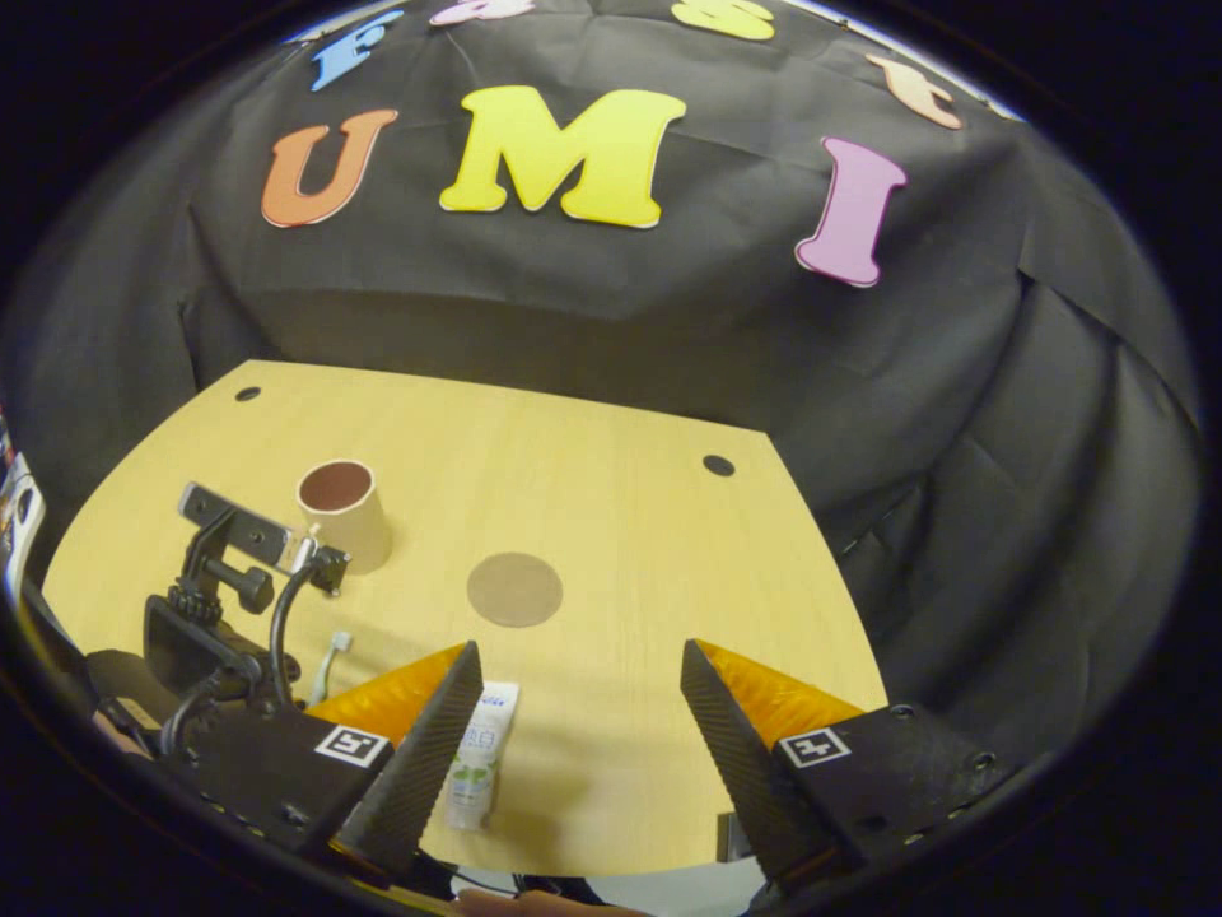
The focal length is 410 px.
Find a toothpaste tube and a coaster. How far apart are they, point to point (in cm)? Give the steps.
Toothpaste tube: pixel (480, 758), depth ≈ 22.9 cm
Coaster: pixel (514, 589), depth ≈ 38.1 cm
Gap in the image plane ≈ 11.6 cm
Depth gap = 38.1 − 22.9 = 15.2 cm
Straight-line distance = √(gap in the image plane² + depth gap²) = √(11.6² + 15.2²) = 19.1 cm
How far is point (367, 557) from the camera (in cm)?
35.6
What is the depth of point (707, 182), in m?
0.453
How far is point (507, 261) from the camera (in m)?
0.583
